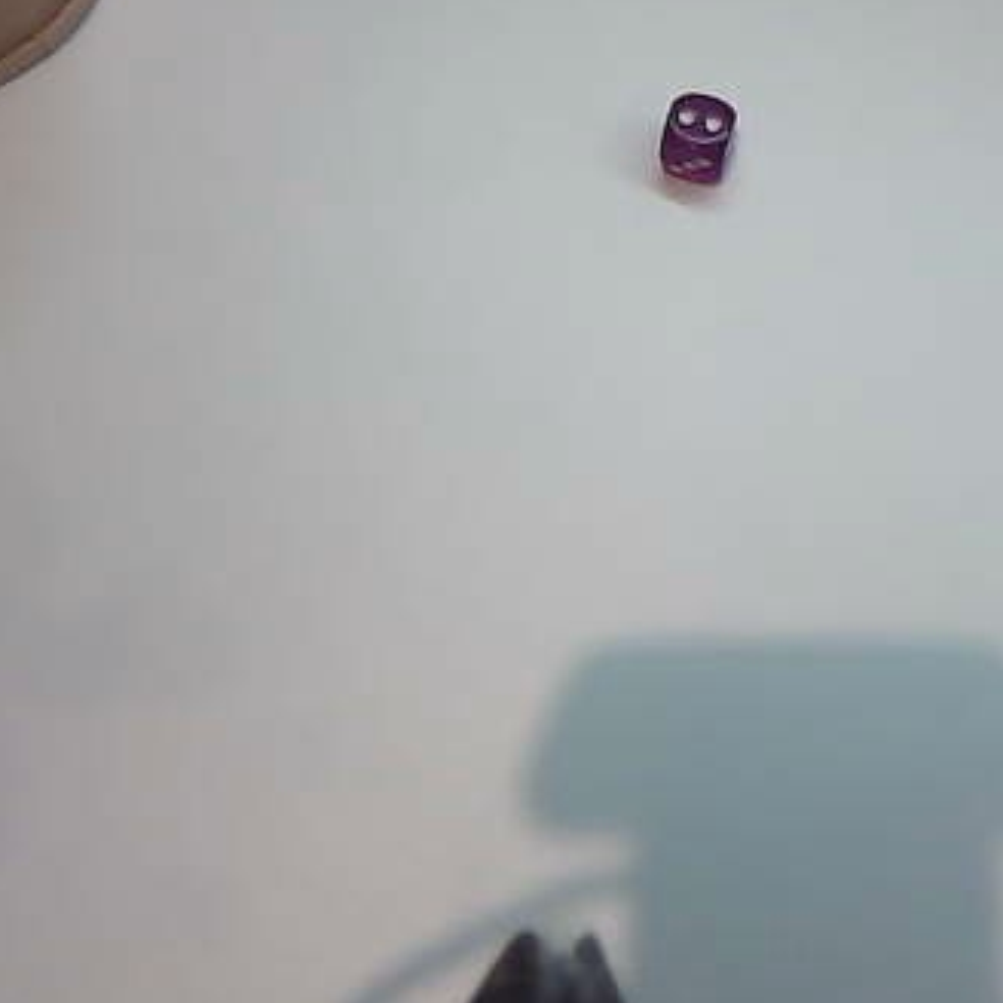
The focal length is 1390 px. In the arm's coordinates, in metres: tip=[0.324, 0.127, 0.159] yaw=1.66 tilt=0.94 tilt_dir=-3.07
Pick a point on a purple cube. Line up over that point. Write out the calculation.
Purple cube: pixel (704, 136)
Where the gripper would land: (605, 958)
Gap right in the image ≈ 0.012 m
Gap up in the image ≈ 0.136 m
Image right, in the arm's axes = (cos(yaw), sin(yaw)) = (cos(1.66), sin(1.66)) = (-0.089, 0.996)
Image up, in the arm's axes = (-sin(yaw), cos(yaw)) = (-0.996, -0.089)
Move = gap right × image right + gap up × image up = 0.012 × (-0.089, 0.996) + 0.136 × (-0.996, -0.089) = (-0.137, 0.000) m
New position = tip + move = (0.324, 0.127) + (-0.137, 0.000) = (0.187, 0.127) m
Length of the move = √((-0.137)² + 0.000²) = 0.137 m
Lined up to begin with (within 0.02 m)? 0.137 ≥ 0.02, so no
